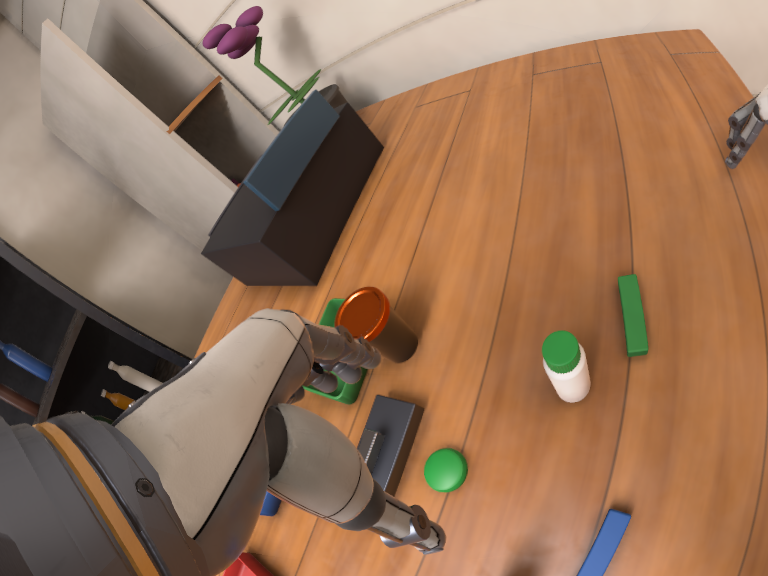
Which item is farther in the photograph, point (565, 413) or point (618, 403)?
point (565, 413)

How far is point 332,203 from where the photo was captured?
0.594 meters

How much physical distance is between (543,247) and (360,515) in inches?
13.60

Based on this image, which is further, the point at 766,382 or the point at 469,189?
the point at 469,189

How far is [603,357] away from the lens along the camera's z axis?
269 millimetres

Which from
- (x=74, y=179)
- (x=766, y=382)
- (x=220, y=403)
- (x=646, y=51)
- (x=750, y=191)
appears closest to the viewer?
(x=220, y=403)

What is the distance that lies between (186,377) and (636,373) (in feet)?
1.046

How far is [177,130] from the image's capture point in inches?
51.43

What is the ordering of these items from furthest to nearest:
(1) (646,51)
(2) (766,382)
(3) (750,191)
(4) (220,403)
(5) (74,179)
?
(5) (74,179) → (1) (646,51) → (3) (750,191) → (2) (766,382) → (4) (220,403)

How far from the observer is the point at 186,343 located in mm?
1797

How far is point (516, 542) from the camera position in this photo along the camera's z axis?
0.226 m

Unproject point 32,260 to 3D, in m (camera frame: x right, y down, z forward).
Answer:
(-1.718, -0.134, 1.102)

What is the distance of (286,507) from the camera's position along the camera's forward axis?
37.2 cm

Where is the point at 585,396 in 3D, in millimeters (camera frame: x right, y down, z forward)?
(176, 95, 262)

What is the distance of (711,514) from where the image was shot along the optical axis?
0.467ft

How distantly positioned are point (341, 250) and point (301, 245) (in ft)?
0.237

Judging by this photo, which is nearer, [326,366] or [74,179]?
[326,366]

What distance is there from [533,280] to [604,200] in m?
0.134

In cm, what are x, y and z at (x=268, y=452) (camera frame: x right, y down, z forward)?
(-3.1, 4.4, 8.3)

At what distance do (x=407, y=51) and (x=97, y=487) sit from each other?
39.15 inches

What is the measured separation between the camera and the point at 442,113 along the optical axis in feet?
2.128

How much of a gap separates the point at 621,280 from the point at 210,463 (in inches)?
13.46

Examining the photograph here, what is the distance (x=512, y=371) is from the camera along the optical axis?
1.038 feet
